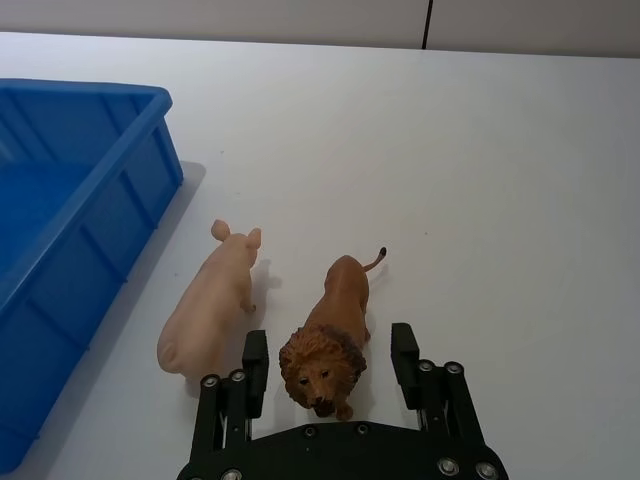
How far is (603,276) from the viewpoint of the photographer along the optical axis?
0.244m

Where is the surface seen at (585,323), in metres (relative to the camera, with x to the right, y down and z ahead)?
(0.153, 0.048, 0.224)

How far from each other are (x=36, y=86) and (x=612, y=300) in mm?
412

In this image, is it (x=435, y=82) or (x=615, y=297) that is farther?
(x=435, y=82)

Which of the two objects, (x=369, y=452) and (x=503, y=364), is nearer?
(x=369, y=452)

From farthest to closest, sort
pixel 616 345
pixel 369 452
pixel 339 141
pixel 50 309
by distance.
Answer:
pixel 339 141 → pixel 616 345 → pixel 50 309 → pixel 369 452

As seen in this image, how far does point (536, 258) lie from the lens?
0.837 feet

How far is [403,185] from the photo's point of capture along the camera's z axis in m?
0.305

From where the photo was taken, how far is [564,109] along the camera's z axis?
1.197 ft

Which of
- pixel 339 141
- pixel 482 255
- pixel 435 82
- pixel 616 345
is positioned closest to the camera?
pixel 616 345

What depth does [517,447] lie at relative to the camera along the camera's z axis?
184 millimetres

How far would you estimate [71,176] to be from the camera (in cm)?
32.1

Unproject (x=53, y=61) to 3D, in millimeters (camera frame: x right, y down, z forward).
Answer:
(-317, -214, 467)

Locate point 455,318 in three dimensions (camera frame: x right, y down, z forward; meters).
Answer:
(0.080, 0.046, 0.230)

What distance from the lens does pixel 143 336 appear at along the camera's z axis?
229mm

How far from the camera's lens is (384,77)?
416 millimetres

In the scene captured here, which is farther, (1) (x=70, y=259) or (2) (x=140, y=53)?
(2) (x=140, y=53)

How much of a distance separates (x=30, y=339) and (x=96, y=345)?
0.047 metres

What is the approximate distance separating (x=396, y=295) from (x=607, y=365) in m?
0.116

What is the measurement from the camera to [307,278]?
0.828 ft

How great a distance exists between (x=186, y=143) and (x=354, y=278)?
0.778 ft

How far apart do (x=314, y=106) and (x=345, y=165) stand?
0.095 meters

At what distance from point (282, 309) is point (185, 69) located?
33.8cm
